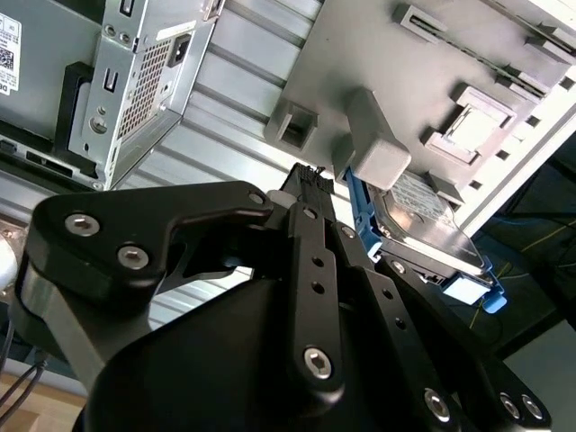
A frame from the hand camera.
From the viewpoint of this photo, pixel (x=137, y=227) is eight centimetres away.
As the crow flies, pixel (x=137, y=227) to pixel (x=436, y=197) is thirty-one centimetres.
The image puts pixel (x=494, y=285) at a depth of twenty-six centimetres.
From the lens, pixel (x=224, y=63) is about thirty-three centimetres away.
